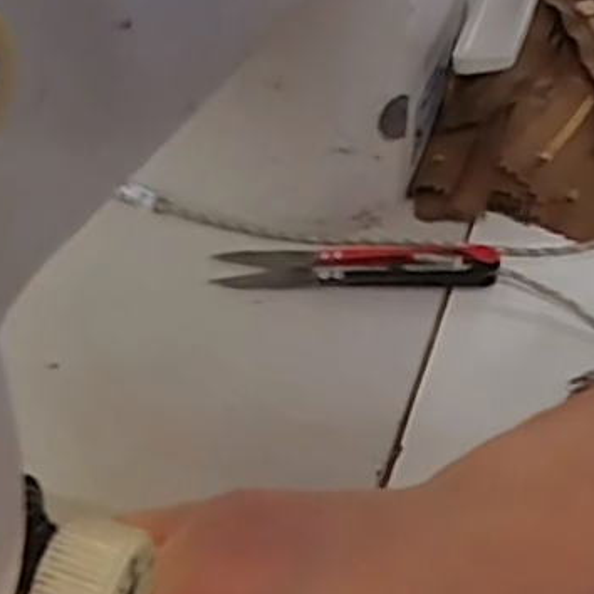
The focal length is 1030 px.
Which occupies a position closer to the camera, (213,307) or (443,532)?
(443,532)

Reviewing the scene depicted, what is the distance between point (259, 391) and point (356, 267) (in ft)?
0.215

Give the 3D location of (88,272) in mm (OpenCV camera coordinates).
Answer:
(-78, -9, 388)

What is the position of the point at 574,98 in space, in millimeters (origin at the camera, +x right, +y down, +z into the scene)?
(125, -89, 454)

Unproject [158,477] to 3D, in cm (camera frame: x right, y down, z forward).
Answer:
(-4.4, 5.8, 33.3)

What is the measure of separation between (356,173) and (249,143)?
4.2 centimetres

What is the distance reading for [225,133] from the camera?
15.25 inches

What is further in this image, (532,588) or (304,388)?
(304,388)

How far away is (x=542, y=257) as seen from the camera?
0.403 meters

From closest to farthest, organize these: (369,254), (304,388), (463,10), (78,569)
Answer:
1. (78,569)
2. (304,388)
3. (369,254)
4. (463,10)

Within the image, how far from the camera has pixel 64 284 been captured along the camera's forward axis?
381mm

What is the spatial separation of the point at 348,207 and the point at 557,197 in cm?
8.9

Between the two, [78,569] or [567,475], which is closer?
[78,569]

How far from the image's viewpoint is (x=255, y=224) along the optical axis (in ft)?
1.345

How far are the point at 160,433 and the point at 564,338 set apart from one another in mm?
149

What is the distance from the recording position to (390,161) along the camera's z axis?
393mm

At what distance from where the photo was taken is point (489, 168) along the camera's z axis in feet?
1.357

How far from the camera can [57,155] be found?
167mm

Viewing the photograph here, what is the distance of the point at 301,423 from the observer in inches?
13.60

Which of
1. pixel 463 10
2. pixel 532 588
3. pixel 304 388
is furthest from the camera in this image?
pixel 463 10

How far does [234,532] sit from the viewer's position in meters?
0.239

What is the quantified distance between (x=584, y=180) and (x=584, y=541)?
21.5 cm

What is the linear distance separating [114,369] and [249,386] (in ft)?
0.153
